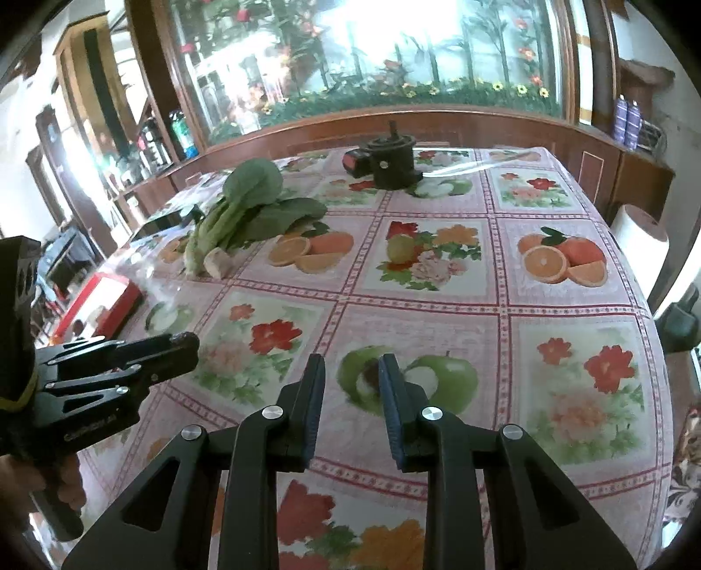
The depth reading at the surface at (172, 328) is 9 inches.
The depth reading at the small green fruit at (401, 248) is 9 inches.
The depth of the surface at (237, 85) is 37 inches.
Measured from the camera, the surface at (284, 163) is 18 inches away.
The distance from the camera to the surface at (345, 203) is 13 inches.
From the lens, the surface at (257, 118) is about 41 inches away.
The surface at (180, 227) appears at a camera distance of 16 inches.
